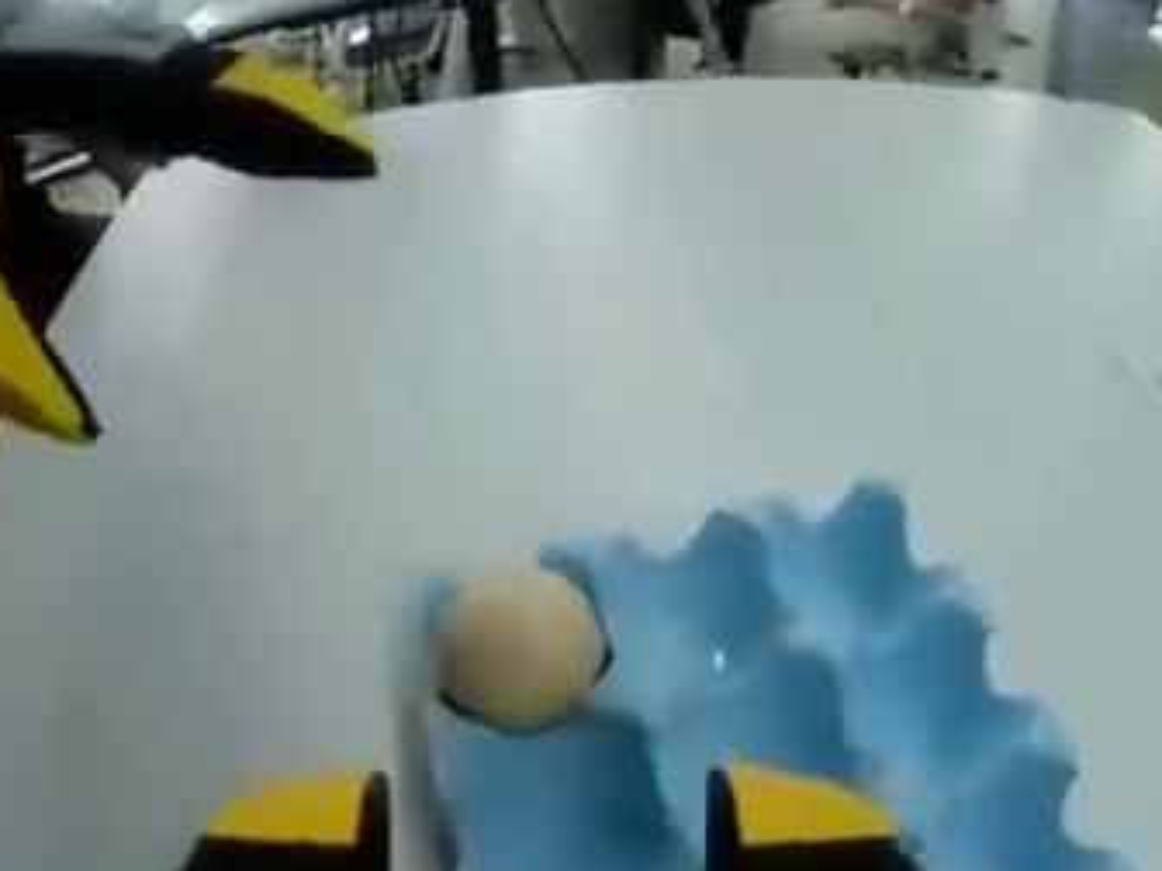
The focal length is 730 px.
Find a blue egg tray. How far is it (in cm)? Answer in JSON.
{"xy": [817, 689], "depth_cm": 15.7}
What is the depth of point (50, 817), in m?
0.16
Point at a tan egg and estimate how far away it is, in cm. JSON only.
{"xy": [517, 644], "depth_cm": 15.3}
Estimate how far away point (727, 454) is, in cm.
26.0
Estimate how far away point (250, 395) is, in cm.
30.3
